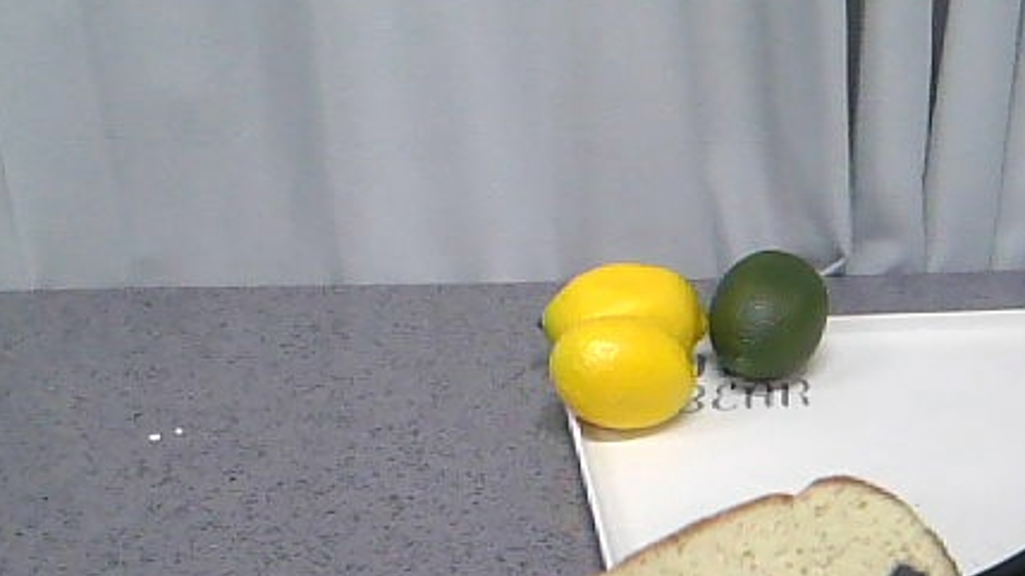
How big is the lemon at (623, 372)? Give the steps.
Actual size: about 7.4 cm
Endpoints: (550, 372), (694, 372)
Size in the image = 694 - 550 = 144 px
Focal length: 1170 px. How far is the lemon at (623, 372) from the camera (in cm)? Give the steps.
Depth = focal length * actual size / size in the image = 1170 * 7.4 / 144 = 60.1 cm
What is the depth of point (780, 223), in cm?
79.2
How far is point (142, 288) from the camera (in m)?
0.74
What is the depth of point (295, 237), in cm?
73.8
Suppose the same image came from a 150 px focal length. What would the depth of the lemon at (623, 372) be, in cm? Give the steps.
Depth = focal length * actual size / size in the image = 150 * 7.4 / 144 = 7.7 cm
